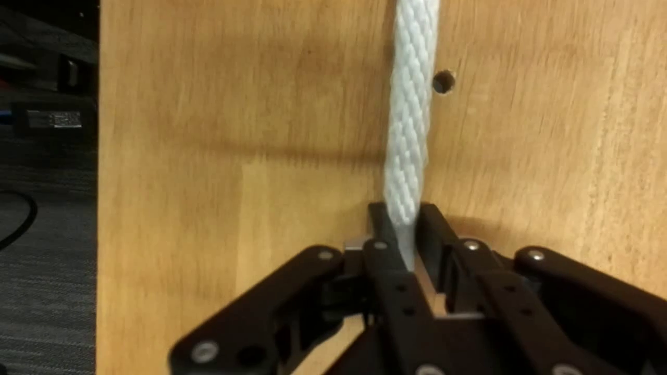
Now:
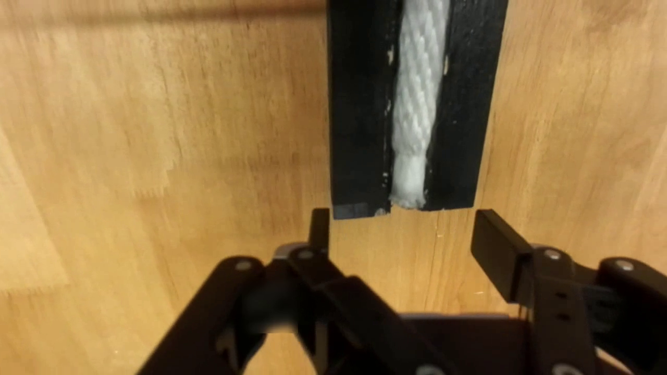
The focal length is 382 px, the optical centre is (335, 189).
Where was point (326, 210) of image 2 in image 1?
on the gripper
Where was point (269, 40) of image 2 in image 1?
out of view
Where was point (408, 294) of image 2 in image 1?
out of view
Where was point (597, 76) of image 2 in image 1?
out of view
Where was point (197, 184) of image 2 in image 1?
out of view
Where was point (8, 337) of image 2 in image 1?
out of view
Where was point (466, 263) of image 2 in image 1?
out of view
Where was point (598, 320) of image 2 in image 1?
on the gripper
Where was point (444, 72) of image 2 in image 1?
out of view
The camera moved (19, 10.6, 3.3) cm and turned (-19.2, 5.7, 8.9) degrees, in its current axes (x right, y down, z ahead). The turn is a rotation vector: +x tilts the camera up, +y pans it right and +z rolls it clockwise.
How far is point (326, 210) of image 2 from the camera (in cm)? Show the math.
Match in image 1: it moves with the camera, so can't triangulate
Depth by eye: about 15.9 cm
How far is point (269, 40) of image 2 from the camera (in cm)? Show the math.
Match in image 1: out of view, so can't triangulate
Depth by eye: about 19.4 cm
